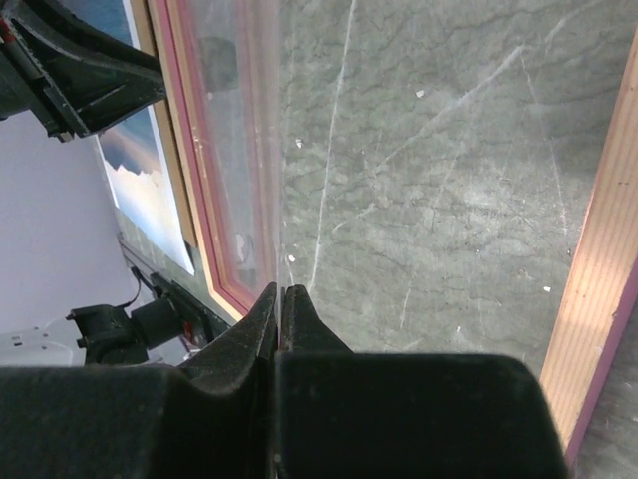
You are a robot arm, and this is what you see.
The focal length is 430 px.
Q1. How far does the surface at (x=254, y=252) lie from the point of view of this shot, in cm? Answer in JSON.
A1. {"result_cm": 37.5}

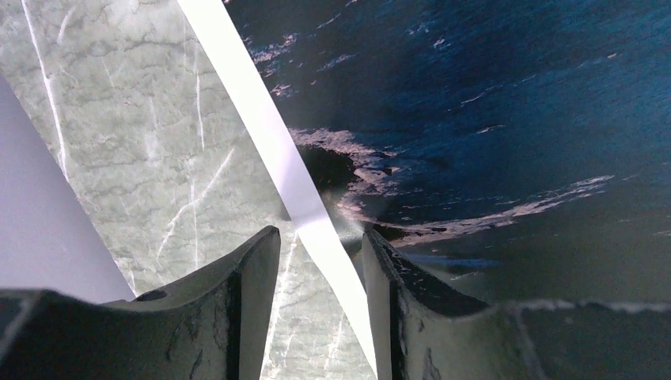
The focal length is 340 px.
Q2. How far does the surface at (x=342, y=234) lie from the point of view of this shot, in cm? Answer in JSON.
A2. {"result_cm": 15.1}

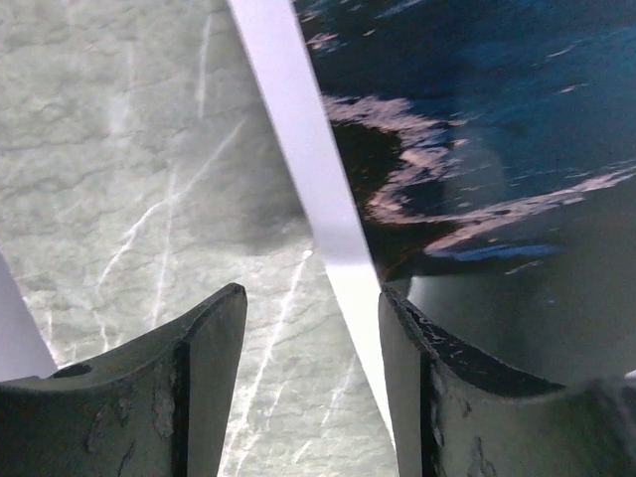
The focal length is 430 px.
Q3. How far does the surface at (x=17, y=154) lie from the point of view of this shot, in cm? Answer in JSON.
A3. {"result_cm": 15.2}

